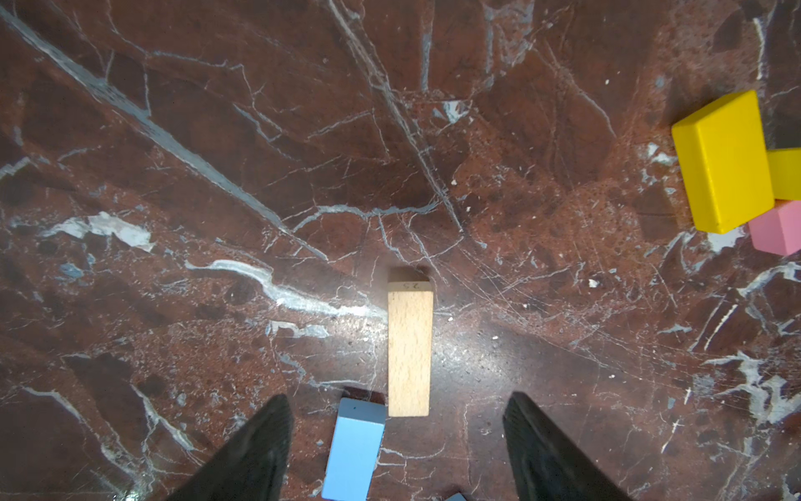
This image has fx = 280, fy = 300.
<question>Depth of the pale tan wooden block at 410,294 from the viewer? Answer in inches. Leave out the unit.</question>
<answer>5.9</answer>
<question>How far is the yellow block at 719,138 from the pale tan wooden block at 410,294? Answer in inches. Leave out the unit.</question>
<answer>6.6</answer>
<question>Give me the width of the pale tan wooden block at 410,294, please. Answer in inches. Leave out the unit.</question>
<answer>0.9</answer>
<question>Checking: how far is the yellow block at 719,138 from my camera right now? Answer in inches. Leave out the unit.</question>
<answer>5.4</answer>
<question>What's your best estimate of how long the pale tan wooden block at 410,294 is? Answer in inches. Leave out the unit.</question>
<answer>3.1</answer>
